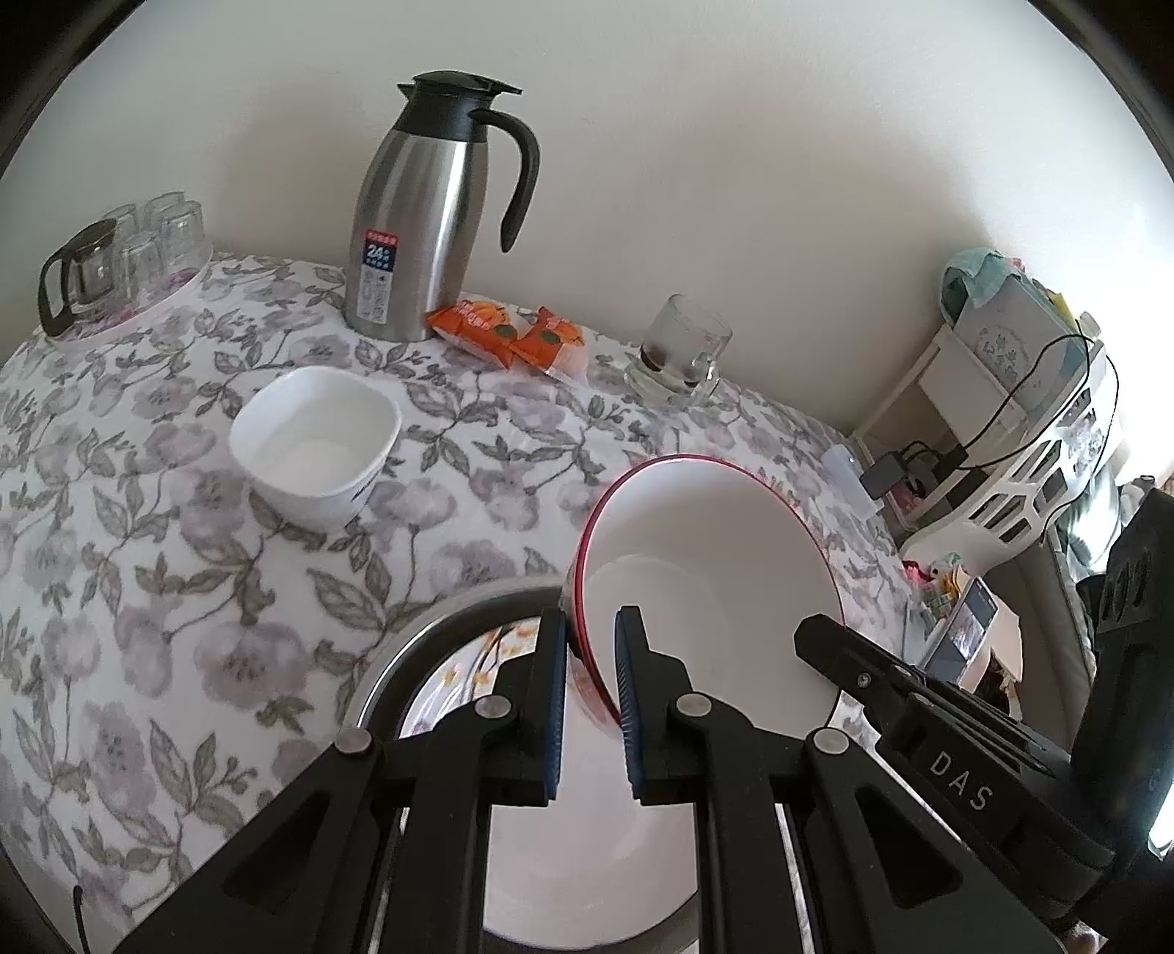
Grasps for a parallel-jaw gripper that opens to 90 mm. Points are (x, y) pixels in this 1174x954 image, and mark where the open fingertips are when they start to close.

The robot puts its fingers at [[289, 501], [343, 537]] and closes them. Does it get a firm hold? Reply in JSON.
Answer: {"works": false, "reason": "finger_hits_object"}

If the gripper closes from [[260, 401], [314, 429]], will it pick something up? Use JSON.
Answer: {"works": true}

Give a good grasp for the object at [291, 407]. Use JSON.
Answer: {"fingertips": [[214, 472], [276, 471]]}

